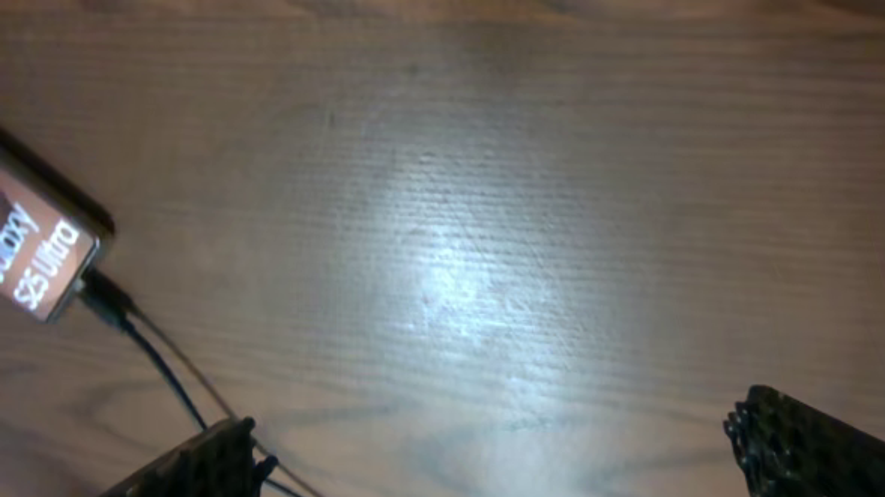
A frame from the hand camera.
Question: Which way should the end effector shift to line up with the phone, left or right? Tell me briefly.
Answer: Left, I think.

Question: How much distance separates the camera from the phone? Roughly is fine. Tell me briefly.
Answer: I'd estimate 9 inches.

